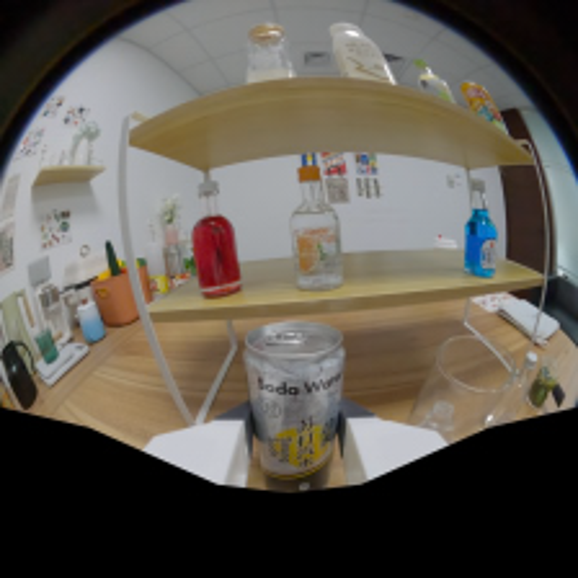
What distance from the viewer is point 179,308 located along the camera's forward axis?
0.167 m

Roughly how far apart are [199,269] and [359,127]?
0.725 ft

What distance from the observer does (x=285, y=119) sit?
0.168m

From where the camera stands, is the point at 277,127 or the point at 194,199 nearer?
the point at 277,127

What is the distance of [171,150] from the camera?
0.188 meters

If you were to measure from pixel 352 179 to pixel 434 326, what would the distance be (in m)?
1.738

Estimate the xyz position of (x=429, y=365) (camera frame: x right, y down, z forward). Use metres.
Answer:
(0.215, 0.114, 0.283)

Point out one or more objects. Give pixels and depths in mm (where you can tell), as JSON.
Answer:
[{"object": "clear bottle", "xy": [316, 233]}, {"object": "blue bottle", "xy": [481, 236]}, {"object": "counter", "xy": [117, 393], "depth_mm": 263}, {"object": "red bottle", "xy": [215, 246], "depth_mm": 171}, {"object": "clear glass", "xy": [468, 380]}, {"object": "two-tier wooden shelf", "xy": [388, 277], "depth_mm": 191}]

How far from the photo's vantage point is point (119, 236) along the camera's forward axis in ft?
2.924

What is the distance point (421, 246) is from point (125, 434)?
2.342m

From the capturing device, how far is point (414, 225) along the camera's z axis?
1.826 m

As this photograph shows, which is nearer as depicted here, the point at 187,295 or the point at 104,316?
the point at 187,295

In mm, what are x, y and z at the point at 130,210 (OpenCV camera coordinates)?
(-879, -446, 957)

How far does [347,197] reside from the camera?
180.3 cm

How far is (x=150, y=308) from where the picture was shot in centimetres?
17.6

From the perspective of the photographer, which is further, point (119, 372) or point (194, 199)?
point (194, 199)

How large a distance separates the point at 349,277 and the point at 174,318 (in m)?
0.159

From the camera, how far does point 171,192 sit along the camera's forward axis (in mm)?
1383
